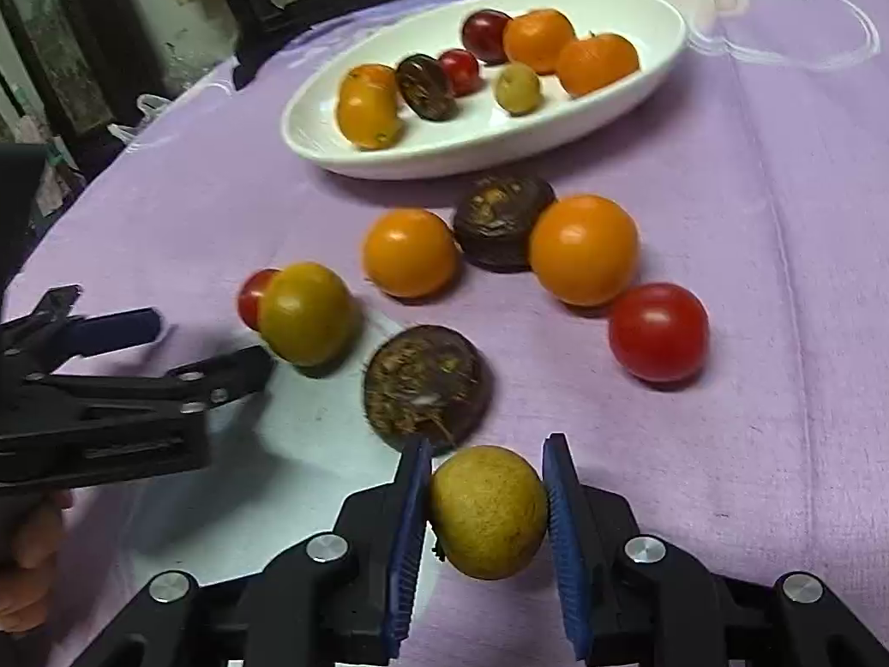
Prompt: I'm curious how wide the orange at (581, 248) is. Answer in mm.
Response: 36 millimetres

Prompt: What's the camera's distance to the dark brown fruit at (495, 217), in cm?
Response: 20 centimetres

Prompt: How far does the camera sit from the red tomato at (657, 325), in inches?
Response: 6 inches

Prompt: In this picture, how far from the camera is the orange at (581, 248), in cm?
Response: 16 centimetres

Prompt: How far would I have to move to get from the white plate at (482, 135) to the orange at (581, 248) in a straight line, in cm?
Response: 8 centimetres

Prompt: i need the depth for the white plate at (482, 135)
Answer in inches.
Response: 8 inches

